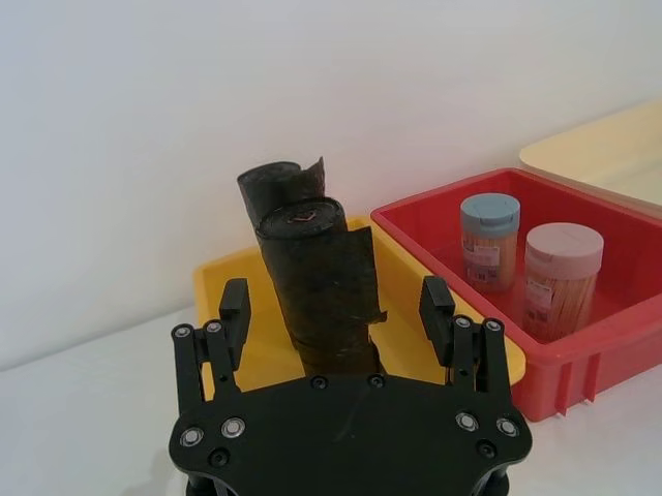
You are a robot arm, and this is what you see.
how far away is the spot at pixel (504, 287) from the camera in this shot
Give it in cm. ~39.3 cm
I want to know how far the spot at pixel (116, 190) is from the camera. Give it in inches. ~14.4 in
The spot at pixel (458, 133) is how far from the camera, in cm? ~49.8 cm
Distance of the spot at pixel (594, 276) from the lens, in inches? ~11.6 in
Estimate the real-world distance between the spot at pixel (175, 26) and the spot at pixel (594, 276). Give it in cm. ~38.1 cm
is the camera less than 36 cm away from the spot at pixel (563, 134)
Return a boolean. false
